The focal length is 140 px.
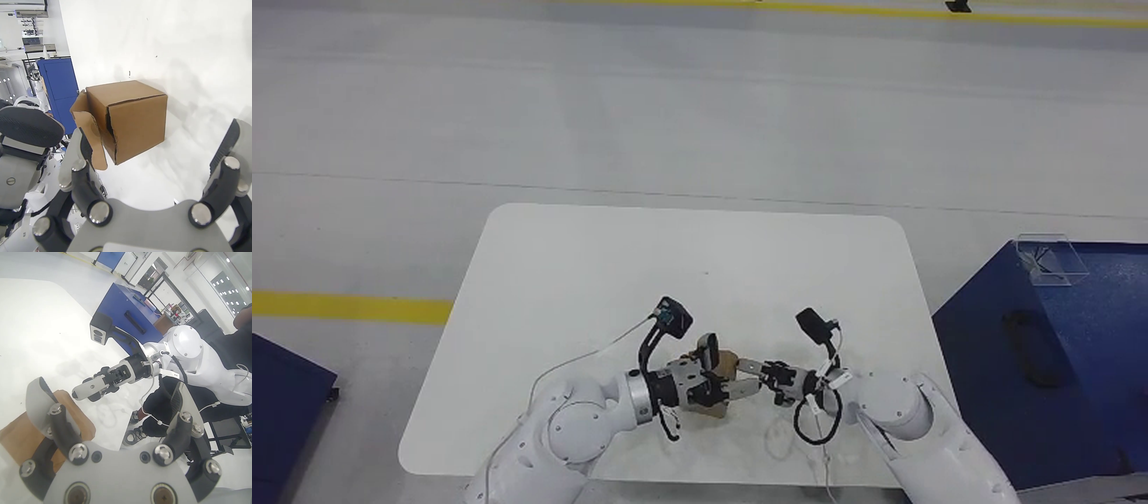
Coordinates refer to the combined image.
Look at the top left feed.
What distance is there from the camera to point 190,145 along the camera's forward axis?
0.167 m

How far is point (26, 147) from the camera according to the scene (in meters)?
0.159

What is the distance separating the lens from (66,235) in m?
0.072

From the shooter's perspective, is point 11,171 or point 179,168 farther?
point 179,168

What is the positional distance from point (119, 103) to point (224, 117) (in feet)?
0.338

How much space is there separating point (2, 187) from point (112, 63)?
0.257 meters

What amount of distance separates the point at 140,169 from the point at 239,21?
0.978ft

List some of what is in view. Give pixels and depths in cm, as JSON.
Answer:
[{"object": "brown carton", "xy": [133, 117], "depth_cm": 15.1}]

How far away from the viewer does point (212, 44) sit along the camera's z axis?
10.9 centimetres

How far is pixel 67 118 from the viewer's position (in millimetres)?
1268

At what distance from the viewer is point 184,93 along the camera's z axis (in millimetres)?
151

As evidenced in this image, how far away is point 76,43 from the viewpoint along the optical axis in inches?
18.59

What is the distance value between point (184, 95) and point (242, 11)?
0.088 meters

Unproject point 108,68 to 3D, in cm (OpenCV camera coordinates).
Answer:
(-3.5, -12.6, 31.0)

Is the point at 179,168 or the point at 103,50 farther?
the point at 103,50

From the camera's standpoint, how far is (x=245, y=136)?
0.070 m

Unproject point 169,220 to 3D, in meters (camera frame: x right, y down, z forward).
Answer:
(0.019, 0.040, 0.057)

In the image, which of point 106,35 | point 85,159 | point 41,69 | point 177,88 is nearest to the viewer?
point 85,159
